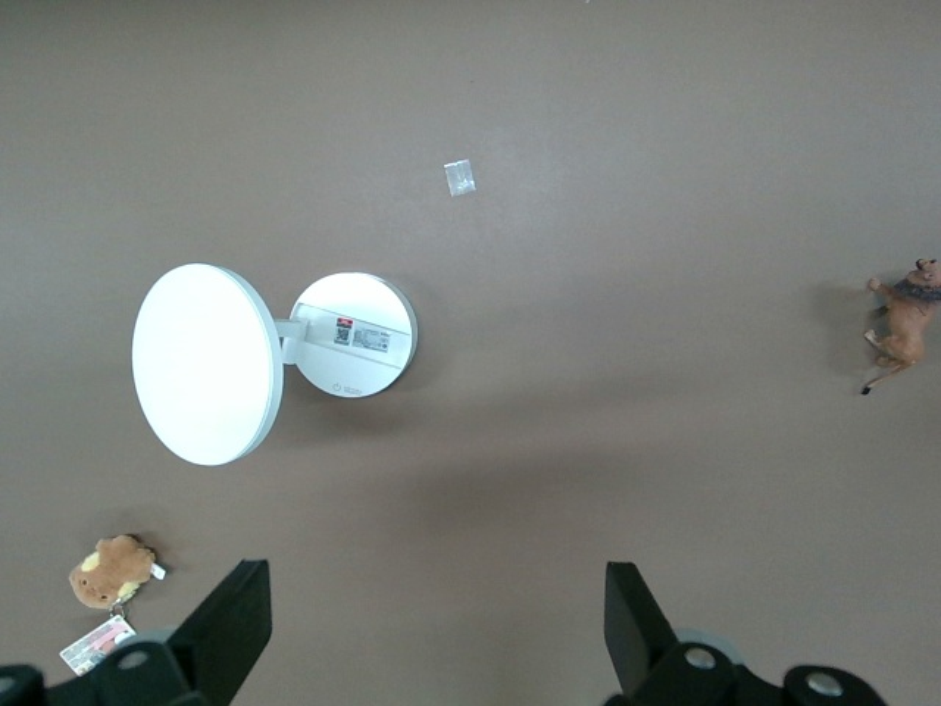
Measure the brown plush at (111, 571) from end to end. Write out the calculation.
Physical size ~ 8.0 cm
Edges: (82, 601), (140, 543)
Apparent size = sqrt((140 - 82)**2 + (601 - 543)**2) = 82 px
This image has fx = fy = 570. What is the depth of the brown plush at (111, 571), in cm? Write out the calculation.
Depth = focal length * physical size / apparent size = 570 * 8.0 / 82 = 55.6 cm
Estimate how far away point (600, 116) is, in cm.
52.5
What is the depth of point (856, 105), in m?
0.515
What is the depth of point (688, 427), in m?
0.564
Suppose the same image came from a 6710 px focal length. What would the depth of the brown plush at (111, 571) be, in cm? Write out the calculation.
Depth = focal length * physical size / apparent size = 6710 * 8.0 / 82 = 654.6 cm
